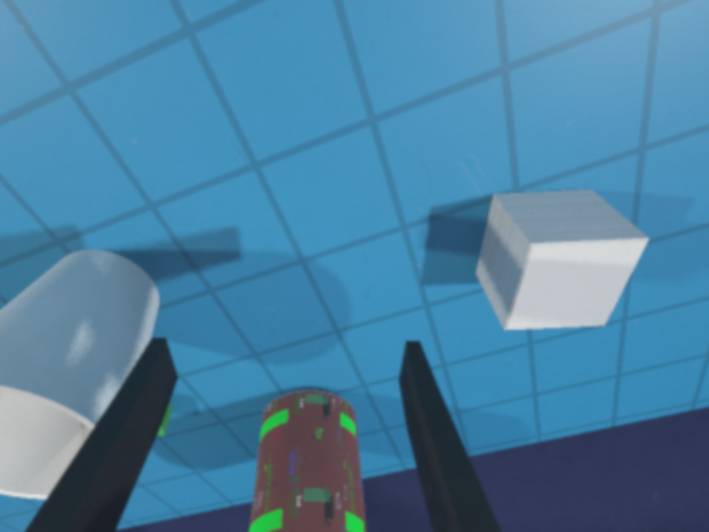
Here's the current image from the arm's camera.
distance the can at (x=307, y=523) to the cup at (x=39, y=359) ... 0.14 m
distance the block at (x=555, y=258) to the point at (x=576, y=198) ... 0.04 m
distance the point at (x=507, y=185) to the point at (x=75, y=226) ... 0.20 m
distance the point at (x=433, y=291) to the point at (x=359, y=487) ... 0.12 m
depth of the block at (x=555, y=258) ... 0.17 m
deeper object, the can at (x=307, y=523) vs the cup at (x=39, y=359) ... the can
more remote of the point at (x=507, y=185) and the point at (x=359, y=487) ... the point at (x=359, y=487)
